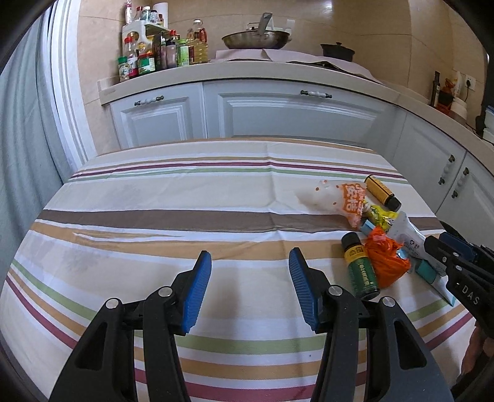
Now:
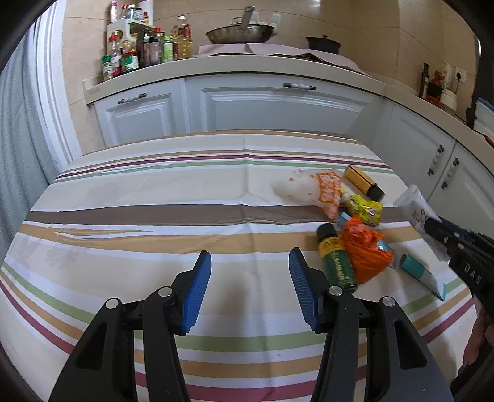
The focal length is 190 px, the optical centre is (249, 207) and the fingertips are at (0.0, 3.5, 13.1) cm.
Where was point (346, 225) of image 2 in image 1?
[370, 234]
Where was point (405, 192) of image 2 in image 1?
[419, 203]
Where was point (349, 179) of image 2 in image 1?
[369, 189]
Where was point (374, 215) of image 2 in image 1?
[392, 224]
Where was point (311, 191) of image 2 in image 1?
[336, 201]
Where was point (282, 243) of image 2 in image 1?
[309, 250]
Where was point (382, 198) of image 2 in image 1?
[398, 209]
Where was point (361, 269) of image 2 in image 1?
[383, 275]
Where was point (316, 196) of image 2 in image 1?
[341, 206]
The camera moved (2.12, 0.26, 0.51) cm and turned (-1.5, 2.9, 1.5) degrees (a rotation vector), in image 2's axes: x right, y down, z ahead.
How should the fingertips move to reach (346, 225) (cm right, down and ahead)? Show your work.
Same point in image 1: (370, 234)
Lens distortion: too large to triangulate
Estimated depth ≈ 14.8 cm
Right of the camera ≈ 8.3 cm
Down from the camera ≈ 1.5 cm
Offset = (right, down, depth) - fingertips = (8.3, 1.5, 14.8) - (0.0, 3.5, 13.1) = (8.3, -2.0, 1.7) cm
If I closed now, would that point be between the fingertips? no
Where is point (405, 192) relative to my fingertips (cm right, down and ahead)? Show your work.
Same point in image 1: (419, 203)
Lens distortion: too large to triangulate
Estimated depth ≈ 16.2 cm
Right of the camera ≈ 17.9 cm
Down from the camera ≈ -1.7 cm
Offset = (right, down, depth) - fingertips = (17.9, -1.7, 16.2) - (0.0, 3.5, 13.1) = (17.9, -5.2, 3.1) cm
If I closed now, would that point be between the fingertips? no
